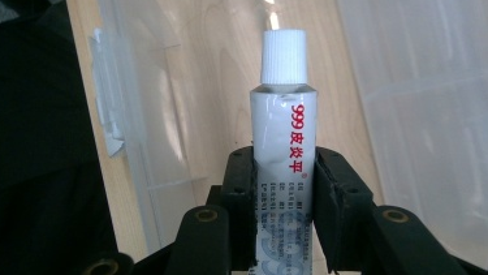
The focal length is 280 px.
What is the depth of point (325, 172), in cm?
8.9
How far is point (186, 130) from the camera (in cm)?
24.8
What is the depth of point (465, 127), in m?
0.250
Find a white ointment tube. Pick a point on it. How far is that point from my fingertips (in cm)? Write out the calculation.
Where the fingertips would meet: at (280, 168), depth ≈ 11.2 cm
White ointment tube: at (283, 97), depth ≈ 8.5 cm
Forward = object depth - fingertip depth = 8.5 - 11.2 = -2.7 cm
Right of the fingertips ≈ -0.1 cm
Down from the fingertips ≈ -2.3 cm
Distance = sqrt(forward^2 + right^2 + down^2) = sqrt((-2.7)^2 + (-0.1)^2 + (-2.3)^2) = 3.5 cm
